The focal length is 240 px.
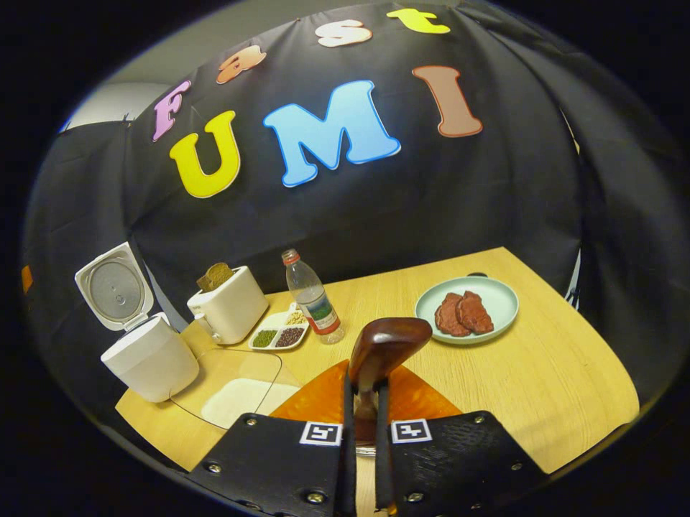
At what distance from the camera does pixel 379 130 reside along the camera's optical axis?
53.1cm

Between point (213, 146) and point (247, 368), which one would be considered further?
point (213, 146)

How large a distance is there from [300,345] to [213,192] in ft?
2.056

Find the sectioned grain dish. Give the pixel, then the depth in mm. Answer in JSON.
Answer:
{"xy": [284, 338], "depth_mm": 493}

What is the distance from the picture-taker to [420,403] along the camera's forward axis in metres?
0.082

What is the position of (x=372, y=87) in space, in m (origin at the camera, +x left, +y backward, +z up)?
(-0.063, -0.473, 0.544)

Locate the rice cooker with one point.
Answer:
[145, 355]

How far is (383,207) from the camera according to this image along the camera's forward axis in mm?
624

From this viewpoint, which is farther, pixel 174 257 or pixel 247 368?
pixel 174 257

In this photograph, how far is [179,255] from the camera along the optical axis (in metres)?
0.808

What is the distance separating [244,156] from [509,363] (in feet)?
2.836

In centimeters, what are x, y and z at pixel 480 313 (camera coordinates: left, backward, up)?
(-23.7, -34.5, -11.0)

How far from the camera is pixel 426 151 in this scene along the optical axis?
1.753ft

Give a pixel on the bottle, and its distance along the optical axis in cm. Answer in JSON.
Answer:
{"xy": [313, 299], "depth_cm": 41.3}

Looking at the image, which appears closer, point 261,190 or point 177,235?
point 261,190

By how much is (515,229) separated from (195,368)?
0.967 metres

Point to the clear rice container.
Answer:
(239, 388)

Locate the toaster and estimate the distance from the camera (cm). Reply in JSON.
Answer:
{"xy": [228, 312], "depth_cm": 52.9}

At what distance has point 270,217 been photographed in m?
0.689

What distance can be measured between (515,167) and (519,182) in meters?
0.052

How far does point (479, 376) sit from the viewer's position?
0.246 meters

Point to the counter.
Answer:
[548,380]

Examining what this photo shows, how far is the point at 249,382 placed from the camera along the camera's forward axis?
1.193 ft
